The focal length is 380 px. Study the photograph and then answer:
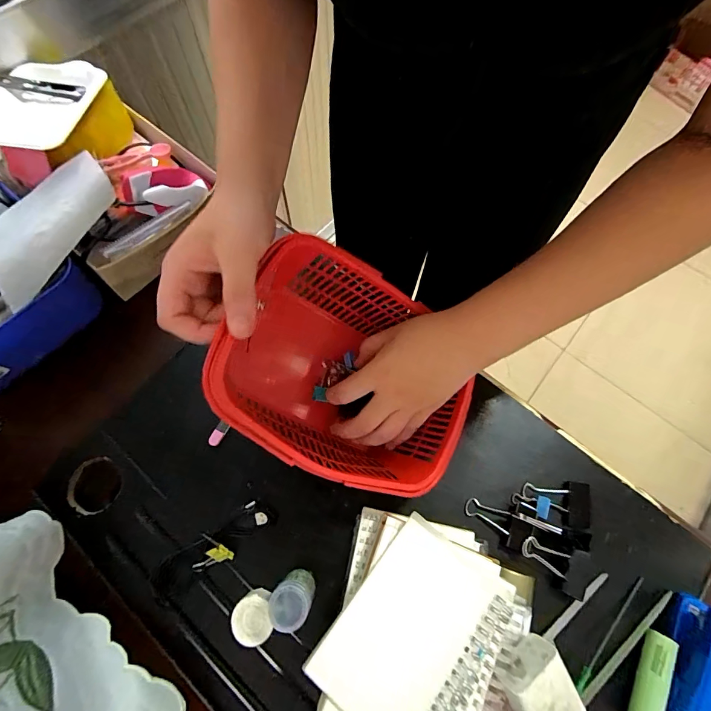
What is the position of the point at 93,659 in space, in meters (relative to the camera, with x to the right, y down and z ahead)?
(-0.198, 0.230, 0.285)

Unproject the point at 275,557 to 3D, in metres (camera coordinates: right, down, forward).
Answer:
(-0.074, 0.188, 0.352)

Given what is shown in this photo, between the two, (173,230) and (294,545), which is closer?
(294,545)

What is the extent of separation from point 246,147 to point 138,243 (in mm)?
194

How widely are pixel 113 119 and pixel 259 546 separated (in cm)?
50.3

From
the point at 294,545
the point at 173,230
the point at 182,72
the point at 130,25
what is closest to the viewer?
the point at 294,545

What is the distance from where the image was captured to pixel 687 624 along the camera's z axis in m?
0.332

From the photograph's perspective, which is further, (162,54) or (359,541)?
(162,54)

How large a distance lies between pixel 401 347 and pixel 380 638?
0.720 feet

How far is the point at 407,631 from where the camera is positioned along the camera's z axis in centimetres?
28.5

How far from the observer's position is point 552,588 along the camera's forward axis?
34.9cm

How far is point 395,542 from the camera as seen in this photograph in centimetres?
30.9

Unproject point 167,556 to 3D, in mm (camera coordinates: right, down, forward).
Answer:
(-171, 183, 344)

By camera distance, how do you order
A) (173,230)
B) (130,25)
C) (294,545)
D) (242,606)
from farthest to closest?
(130,25), (173,230), (294,545), (242,606)

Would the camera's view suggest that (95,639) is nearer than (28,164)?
Yes

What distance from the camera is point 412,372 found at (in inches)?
12.15

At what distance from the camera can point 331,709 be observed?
263mm

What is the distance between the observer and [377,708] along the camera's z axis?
0.265 meters

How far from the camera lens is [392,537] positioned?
0.312 m

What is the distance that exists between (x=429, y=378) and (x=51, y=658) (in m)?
0.349

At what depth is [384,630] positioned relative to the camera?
28.4cm

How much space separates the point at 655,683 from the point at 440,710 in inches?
7.65

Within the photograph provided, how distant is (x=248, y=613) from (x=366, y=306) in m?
0.280
